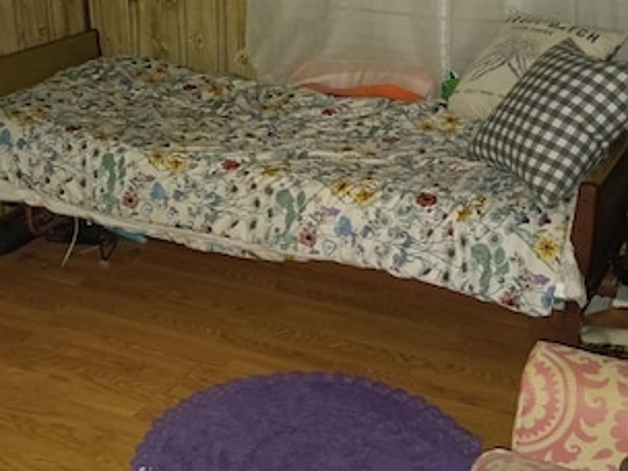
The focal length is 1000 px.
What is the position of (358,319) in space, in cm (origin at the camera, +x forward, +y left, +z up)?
(350, -15, -29)

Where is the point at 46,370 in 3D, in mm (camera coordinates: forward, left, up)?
(3164, 854, -431)

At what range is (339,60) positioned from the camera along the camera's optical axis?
417 cm

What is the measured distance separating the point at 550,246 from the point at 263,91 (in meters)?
1.62

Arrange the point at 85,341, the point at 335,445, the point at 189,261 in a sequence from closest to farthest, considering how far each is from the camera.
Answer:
the point at 335,445 < the point at 85,341 < the point at 189,261

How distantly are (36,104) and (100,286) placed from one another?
779mm

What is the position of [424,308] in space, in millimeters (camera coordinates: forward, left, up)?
(3575, -391, -260)

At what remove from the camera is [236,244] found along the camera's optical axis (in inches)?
132

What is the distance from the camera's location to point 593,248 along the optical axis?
117 inches

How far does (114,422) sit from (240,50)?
2036 millimetres

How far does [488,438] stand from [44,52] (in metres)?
2.58

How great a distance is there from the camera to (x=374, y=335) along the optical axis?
340 centimetres

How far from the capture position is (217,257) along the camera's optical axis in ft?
13.0

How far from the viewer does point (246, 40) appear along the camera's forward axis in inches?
170

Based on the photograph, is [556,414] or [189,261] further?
[189,261]

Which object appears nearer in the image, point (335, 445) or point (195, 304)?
point (335, 445)

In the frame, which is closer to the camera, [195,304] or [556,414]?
[556,414]

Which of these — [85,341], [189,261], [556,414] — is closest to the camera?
[556,414]

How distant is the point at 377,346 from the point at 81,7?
2.26m

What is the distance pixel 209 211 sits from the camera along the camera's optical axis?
11.0 ft

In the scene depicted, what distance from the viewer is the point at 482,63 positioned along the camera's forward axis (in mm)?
3745

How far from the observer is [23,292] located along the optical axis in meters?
3.68

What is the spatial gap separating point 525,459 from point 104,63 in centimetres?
301
